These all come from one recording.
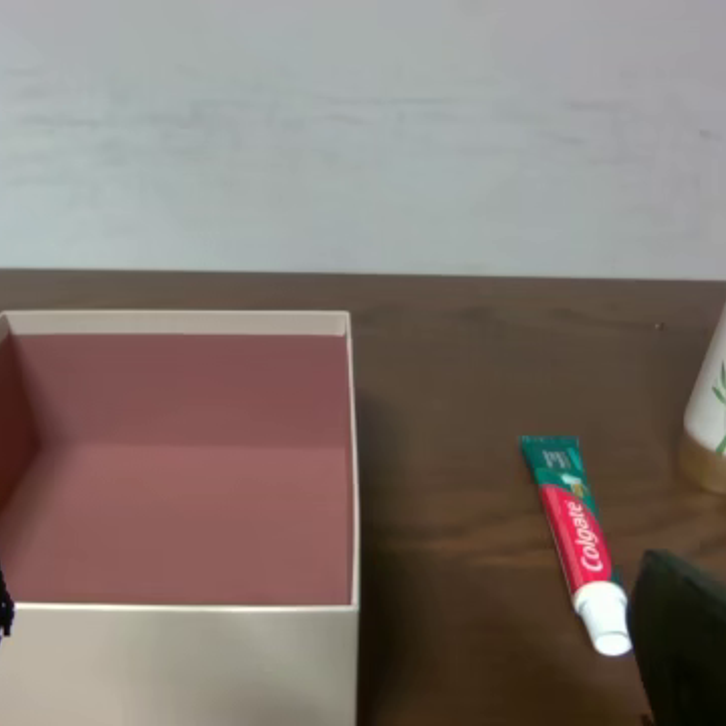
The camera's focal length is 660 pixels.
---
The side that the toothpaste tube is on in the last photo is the right.
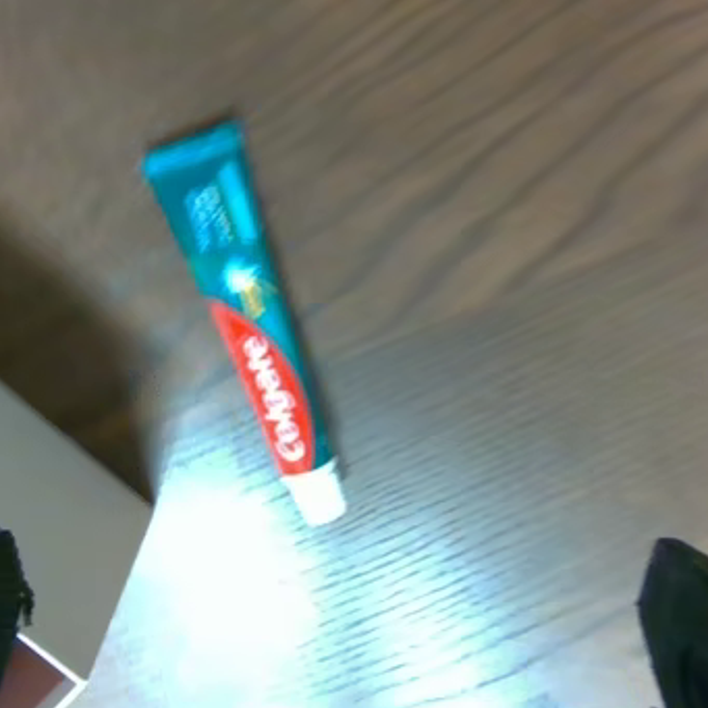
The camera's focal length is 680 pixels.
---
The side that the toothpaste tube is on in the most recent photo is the left.
